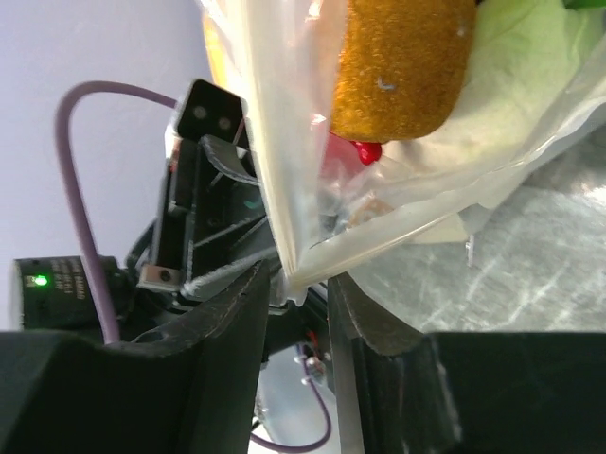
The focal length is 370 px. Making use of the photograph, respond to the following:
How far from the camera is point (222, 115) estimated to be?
25.5 centimetres

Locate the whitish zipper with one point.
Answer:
(379,248)

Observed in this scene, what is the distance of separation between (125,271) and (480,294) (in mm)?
228

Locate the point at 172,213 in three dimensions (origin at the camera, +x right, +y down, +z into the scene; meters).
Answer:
(-0.076, -0.007, 0.204)

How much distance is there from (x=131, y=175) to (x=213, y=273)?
51.5 cm

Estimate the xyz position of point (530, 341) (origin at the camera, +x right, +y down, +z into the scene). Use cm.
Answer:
(2.0, 1.1, 3.4)

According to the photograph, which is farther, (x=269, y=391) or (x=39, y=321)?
(x=269, y=391)

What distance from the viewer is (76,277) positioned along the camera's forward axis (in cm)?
21.5

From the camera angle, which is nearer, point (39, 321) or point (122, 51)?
point (39, 321)

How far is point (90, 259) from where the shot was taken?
21.2 centimetres

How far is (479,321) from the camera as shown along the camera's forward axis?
0.785 feet

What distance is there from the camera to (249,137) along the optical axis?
0.269m

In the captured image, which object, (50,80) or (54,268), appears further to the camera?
(50,80)

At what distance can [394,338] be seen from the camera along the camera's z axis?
7.5 cm

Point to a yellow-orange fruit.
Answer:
(402, 57)

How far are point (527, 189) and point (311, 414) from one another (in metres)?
0.520

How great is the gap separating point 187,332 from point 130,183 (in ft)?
1.993

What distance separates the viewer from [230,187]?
0.206 meters

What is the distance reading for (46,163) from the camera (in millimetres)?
550
